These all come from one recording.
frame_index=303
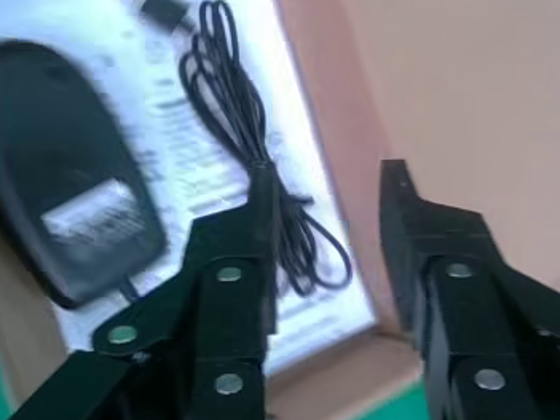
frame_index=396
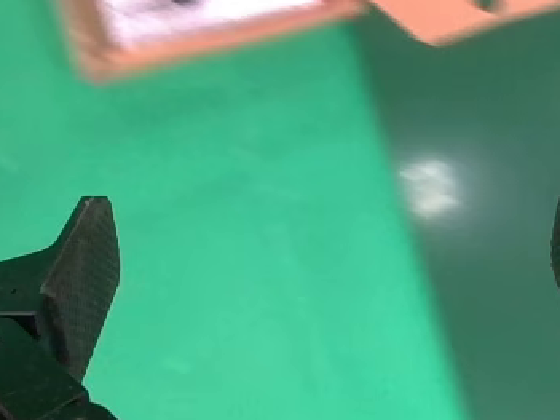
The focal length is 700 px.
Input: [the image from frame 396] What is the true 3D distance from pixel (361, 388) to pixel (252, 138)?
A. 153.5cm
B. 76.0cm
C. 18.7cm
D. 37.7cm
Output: C
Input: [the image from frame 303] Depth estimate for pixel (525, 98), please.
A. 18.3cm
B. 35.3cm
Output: B
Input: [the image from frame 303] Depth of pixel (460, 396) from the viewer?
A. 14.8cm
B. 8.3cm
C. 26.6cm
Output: B
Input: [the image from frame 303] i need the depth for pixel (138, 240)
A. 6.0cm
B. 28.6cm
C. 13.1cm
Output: B
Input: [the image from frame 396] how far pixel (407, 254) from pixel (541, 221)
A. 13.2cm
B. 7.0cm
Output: A
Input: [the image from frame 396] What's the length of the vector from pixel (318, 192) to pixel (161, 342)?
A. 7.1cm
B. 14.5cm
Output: B
